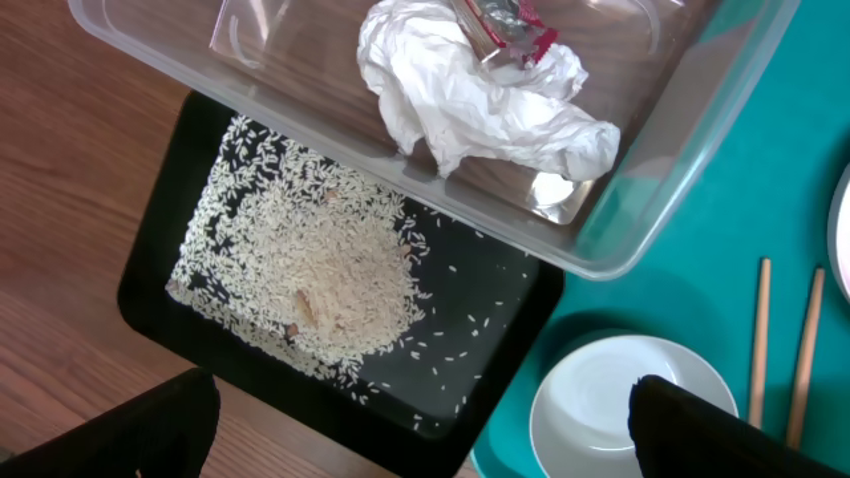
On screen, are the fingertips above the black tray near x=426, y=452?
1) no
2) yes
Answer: 2) yes
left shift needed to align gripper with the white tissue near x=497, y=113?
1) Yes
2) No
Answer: 2) No
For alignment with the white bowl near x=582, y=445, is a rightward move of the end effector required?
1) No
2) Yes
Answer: 2) Yes
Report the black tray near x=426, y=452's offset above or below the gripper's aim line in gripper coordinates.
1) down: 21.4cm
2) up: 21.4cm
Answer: 1) down: 21.4cm
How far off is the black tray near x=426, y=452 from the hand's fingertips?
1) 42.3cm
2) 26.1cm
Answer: 2) 26.1cm
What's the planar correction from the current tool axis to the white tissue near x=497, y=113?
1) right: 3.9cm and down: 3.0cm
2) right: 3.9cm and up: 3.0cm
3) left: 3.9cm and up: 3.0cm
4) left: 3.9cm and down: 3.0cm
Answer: 2) right: 3.9cm and up: 3.0cm
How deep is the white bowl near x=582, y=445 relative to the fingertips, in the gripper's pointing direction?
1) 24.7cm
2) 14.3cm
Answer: 2) 14.3cm
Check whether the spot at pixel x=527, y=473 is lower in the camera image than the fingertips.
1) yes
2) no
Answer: 1) yes
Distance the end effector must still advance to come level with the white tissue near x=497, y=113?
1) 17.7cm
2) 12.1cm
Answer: 1) 17.7cm
